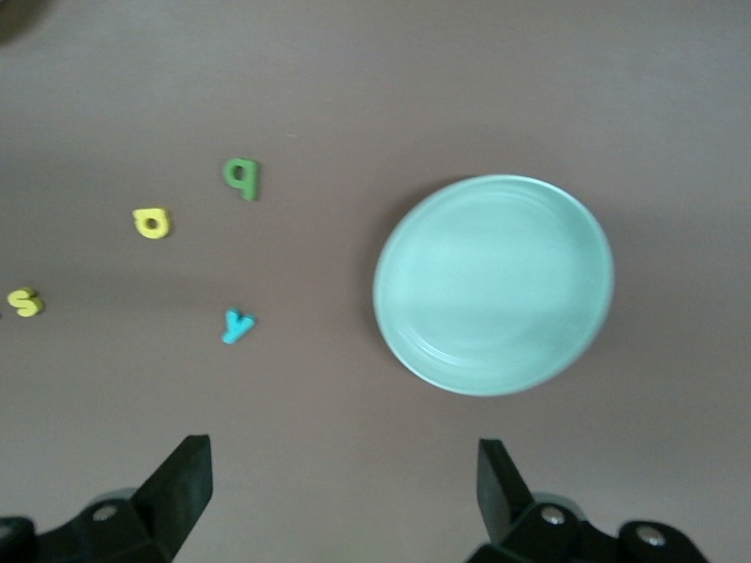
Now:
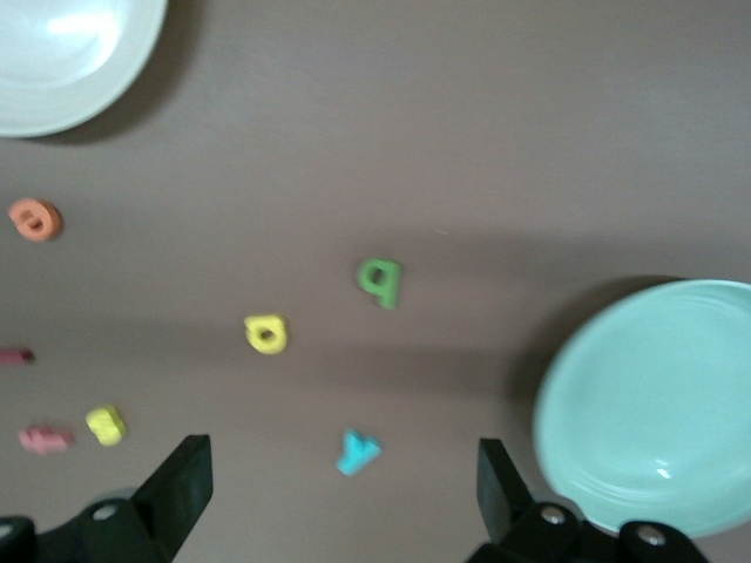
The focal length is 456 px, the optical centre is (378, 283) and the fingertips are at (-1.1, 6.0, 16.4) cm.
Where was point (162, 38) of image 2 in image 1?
out of view
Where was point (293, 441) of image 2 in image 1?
[184, 317]
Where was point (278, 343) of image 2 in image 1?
[162, 230]
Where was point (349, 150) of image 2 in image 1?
[207, 62]
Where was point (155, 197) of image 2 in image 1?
[46, 102]
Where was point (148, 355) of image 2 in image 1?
[54, 242]
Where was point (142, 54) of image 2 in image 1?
out of view
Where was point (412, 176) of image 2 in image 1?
[262, 86]
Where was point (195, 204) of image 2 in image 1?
[81, 109]
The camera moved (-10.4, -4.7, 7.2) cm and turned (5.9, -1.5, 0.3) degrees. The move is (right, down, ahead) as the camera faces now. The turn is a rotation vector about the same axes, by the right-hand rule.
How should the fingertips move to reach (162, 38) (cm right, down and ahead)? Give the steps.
In image 1: out of view, so can't triangulate
Depth by eye ≈ 27.4 cm
Right of the camera ≈ -13.2 cm
Down from the camera ≈ -15.0 cm
From the fingertips = (right, down, depth) − fingertips = (-13.2, -15.0, 27.4) − (-1.1, 6.0, 16.4) = (-12.1, -21.0, 11.0) cm
Between the fingers? no
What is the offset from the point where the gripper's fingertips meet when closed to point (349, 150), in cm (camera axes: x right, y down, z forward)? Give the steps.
In image 1: (207, 62)
Lens distortion: small
Without the rotation = (207, 62) rotated by (-5.9, 1.5, -0.3) degrees = (226, 120)
Disparity in x = 226 − 349 = -123 px
Pixels from centre = 226 − 378 = -152 px
Depth = (focal length × move right − pixels from centre × move ahead) / disparity = (456 × (-10.4) − (-152) × 7.2) / (-123) = (-4742.4 − (-1094.4)) / (-123) = -3648 / (-123) = 29.7 cm
Right of the camera = (x − centre x) × depth / focal length = (349 − 378) × 29.7 / 456 = -1.9 cm
Down from the camera = (y − centre y) × depth / focal length = (150 − 283) × 29.7 / 456 = -8.7 cm
From the fingertips = (right, down, depth) − fingertips = (-1.9, -8.7, 29.7) − (-1.1, 6.0, 16.4) = (-0.8, -14.7, 13.3) cm
Between the fingers? no
